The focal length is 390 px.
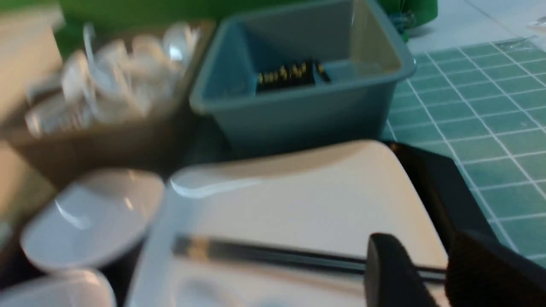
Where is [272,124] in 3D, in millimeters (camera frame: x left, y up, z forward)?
(9, 37, 400)

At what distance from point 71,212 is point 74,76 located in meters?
0.20

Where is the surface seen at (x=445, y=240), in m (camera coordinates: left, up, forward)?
(-0.124, -0.060, 0.293)

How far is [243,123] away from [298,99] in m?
0.06

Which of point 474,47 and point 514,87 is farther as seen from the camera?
point 474,47

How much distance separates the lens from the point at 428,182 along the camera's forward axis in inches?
13.30

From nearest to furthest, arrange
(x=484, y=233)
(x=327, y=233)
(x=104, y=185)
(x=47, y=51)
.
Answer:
(x=484, y=233), (x=327, y=233), (x=104, y=185), (x=47, y=51)

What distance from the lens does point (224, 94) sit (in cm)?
47.8

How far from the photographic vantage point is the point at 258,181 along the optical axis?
1.365 ft

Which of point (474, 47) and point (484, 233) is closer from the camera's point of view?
point (484, 233)

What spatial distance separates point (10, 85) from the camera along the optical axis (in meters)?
0.50

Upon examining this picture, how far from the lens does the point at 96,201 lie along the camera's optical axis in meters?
0.43

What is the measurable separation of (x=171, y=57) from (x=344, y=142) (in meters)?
0.28

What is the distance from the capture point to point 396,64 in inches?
15.36

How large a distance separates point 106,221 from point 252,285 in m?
0.20

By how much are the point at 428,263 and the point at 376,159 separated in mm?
126

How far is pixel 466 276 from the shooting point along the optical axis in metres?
0.10

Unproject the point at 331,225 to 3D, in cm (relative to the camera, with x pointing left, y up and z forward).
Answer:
(-4.5, -5.8, 34.5)

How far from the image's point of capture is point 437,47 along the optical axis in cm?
61.7

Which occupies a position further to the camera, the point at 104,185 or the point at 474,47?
the point at 474,47

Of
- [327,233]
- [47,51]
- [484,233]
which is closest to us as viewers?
[484,233]

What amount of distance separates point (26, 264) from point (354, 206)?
315 mm

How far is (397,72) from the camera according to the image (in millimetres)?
364
